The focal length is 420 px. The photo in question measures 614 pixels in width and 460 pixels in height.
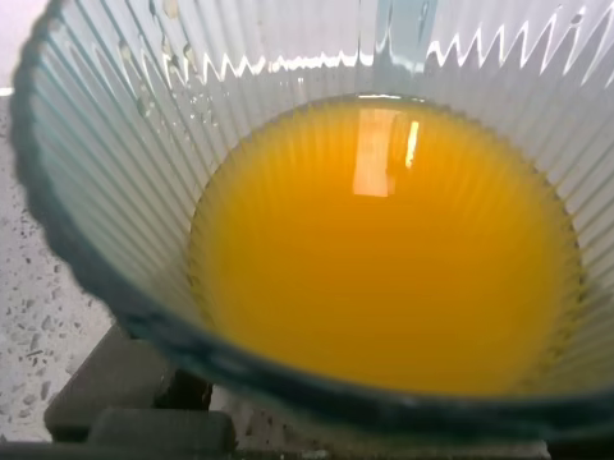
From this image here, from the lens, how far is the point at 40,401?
13.1 centimetres

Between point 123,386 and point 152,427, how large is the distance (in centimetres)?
1.1

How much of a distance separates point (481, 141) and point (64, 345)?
16.3 centimetres

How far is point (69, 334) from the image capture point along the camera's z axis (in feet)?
0.47

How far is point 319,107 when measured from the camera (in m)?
0.16

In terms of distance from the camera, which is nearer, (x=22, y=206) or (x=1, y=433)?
(x=1, y=433)

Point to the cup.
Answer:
(104, 166)

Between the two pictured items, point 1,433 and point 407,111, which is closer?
point 1,433

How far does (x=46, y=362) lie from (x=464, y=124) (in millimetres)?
169

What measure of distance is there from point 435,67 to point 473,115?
0.078 ft

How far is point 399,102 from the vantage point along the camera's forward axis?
0.16 m

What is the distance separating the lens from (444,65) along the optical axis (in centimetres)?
15.6

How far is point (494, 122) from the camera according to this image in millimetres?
154

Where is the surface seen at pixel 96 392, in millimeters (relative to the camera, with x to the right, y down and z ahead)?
(-34, 27, 69)

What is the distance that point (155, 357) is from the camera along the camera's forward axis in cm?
7.8

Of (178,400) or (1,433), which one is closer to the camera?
(178,400)

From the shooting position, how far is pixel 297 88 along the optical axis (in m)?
0.16

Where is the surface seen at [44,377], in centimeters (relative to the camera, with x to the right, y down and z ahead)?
(-8.3, 4.7, 13.5)
